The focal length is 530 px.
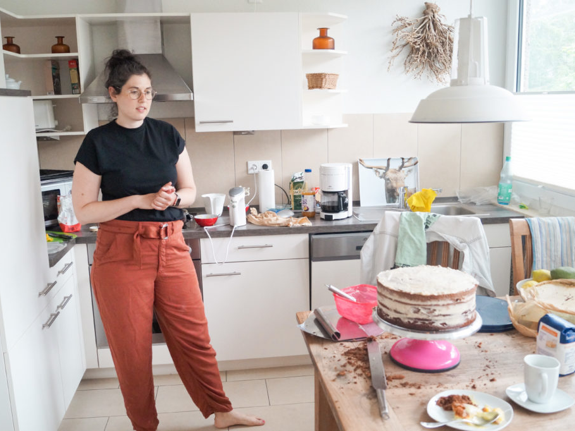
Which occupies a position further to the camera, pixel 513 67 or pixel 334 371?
pixel 513 67

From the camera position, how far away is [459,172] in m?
3.41

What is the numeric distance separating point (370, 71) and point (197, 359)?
1.99 meters

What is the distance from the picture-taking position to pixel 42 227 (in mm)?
2174

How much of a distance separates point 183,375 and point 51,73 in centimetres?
181

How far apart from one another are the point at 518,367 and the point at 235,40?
2.13 m

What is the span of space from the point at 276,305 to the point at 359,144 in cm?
115

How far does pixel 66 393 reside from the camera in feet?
7.87

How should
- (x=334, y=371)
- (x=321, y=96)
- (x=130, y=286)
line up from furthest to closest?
1. (x=321, y=96)
2. (x=130, y=286)
3. (x=334, y=371)

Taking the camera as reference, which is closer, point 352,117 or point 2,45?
point 2,45

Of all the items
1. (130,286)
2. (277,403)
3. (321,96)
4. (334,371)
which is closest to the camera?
(334,371)

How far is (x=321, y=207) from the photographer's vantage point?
293cm

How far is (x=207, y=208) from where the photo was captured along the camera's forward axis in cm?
289

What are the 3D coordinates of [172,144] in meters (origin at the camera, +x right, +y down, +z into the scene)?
(-0.48, -0.29, 2.19)

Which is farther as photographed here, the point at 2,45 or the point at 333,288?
the point at 2,45

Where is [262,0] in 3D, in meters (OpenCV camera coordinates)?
(-0.15, -1.25, 3.06)

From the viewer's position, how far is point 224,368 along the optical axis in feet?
9.65

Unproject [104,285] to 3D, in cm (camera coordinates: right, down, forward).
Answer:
(-73, 28, 209)

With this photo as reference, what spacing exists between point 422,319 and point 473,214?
1905mm

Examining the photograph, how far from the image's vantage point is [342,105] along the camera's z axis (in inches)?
127

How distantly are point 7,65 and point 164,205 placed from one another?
1.62 m

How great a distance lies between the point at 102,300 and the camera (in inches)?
83.2

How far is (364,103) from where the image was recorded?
3.26m
